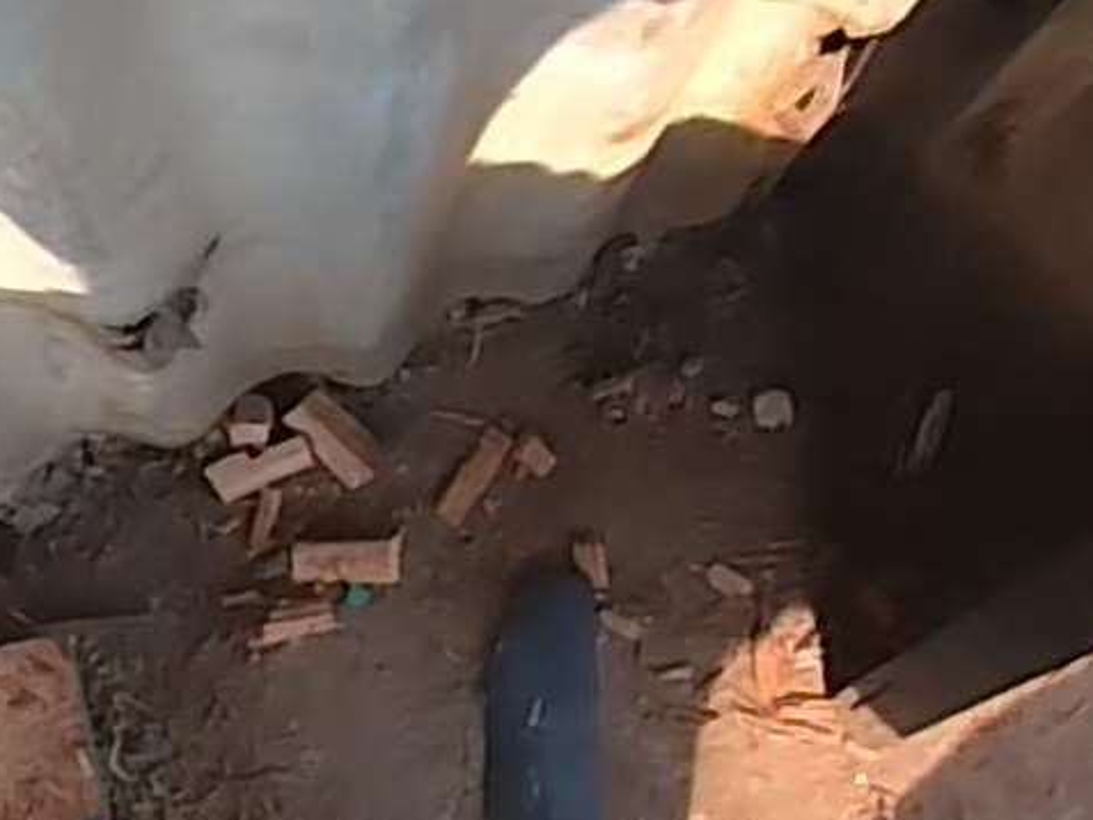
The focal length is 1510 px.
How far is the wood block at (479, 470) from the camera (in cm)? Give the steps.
Endpoints: (505, 428), (444, 524)
True size: about 4.5 cm
Apparent size = sqrt((505 - 444)^2 + (524 - 428)^2) = 114 px
Depth = focal length * true size / apparent size = 1510 * 4.5 / 114 = 59.6 cm
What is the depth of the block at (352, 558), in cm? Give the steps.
Endpoints: (289, 567), (401, 560)
True size: about 4.4 cm
Apparent size = sqrt((401 - 289)^2 + (567 - 560)^2) = 112 px
Depth = focal length * true size / apparent size = 1510 * 4.4 / 112 = 59.3 cm
